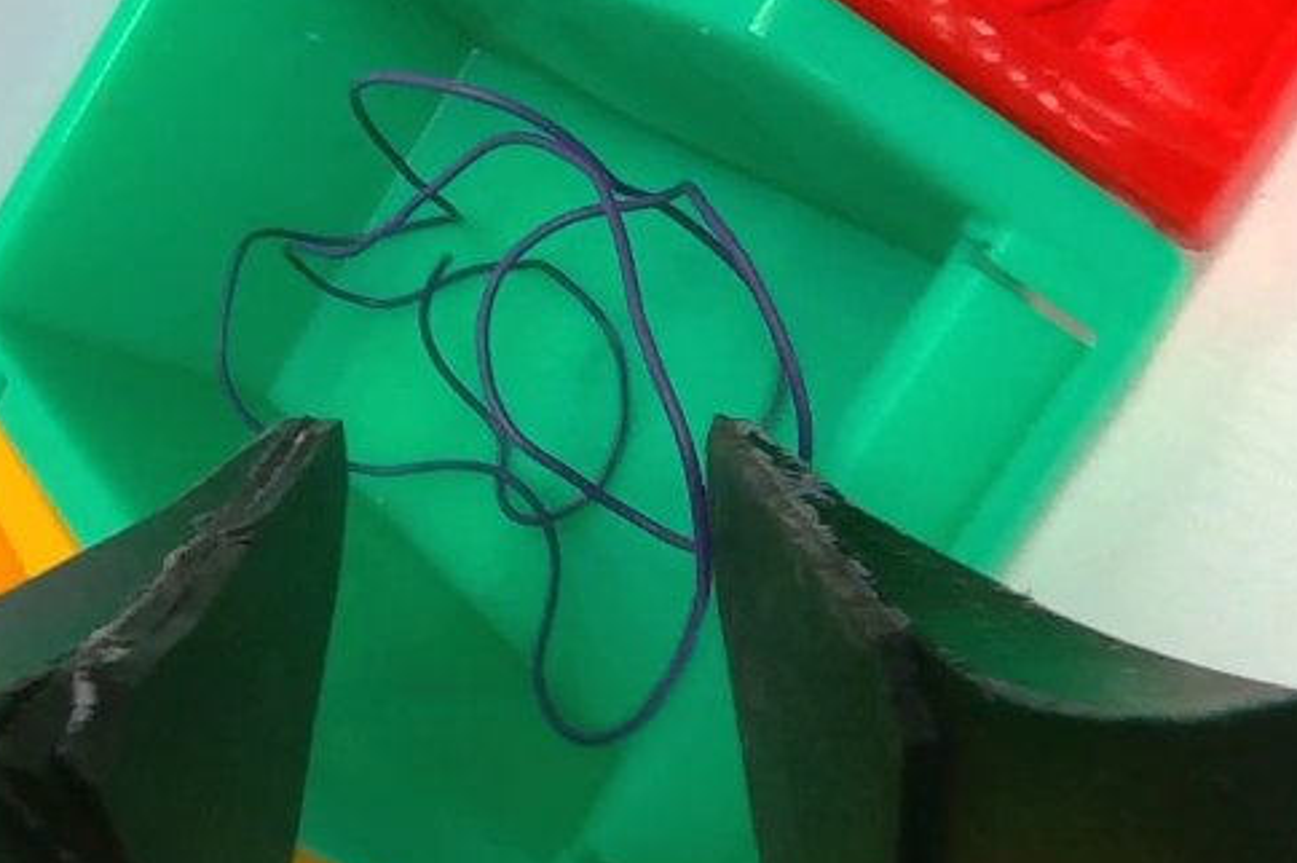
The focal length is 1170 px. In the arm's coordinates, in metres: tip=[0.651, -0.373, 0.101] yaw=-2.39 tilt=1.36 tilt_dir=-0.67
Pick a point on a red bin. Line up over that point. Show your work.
Red bin: pixel (1231, 49)
Going straight down, the gripper lands at: (754, 541)
Offset right in the image ≈ 0.086 m
Offset up in the image ≈ 0.041 m
Image right, in the arm's axes = (cos(yaw), sin(yaw)) = (cos(-2.39), sin(-2.39)) = (-0.731, -0.683)
Image up, in the arm's axes = (-sin(yaw), cos(yaw)) = (0.683, -0.731)
Move = offset right · image right + offset up · image up = 0.086 · (-0.731, -0.683) + 0.041 · (0.683, -0.731) = (-0.035, -0.089) m
New position = tip + move = (0.651, -0.373) + (-0.035, -0.089) = (0.616, -0.462) m
Distance to move = √((-0.035)² + (-0.089)²) = 0.096 m
Lined up to begin with (within 0.02 m)? 0.096 ≥ 0.02, so no
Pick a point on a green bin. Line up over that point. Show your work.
Green bin: pixel (188, 129)
Going straight down, the gripper lands at: (754, 541)
Offset right in the image ≈ -0.091 m
Offset up in the image ≈ 0.085 m
Image right, in the arm's axes = (cos(yaw), sin(yaw)) = (cos(-2.39), sin(-2.39)) = (-0.731, -0.683)
Image up, in the arm's axes = (-sin(yaw), cos(yaw)) = (0.683, -0.731)
Move = offset right · image right + offset up · image up = -0.091 · (-0.731, -0.683) + 0.085 · (0.683, -0.731) = (0.125, 0.000) m
New position = tip + move = (0.651, -0.373) + (0.125, 0.000) = (0.776, -0.373) m
Distance to move = √(0.125² + 0.000²) = 0.125 m
Lined up to begin with (within 0.02 m)? 0.125 ≥ 0.02, so no
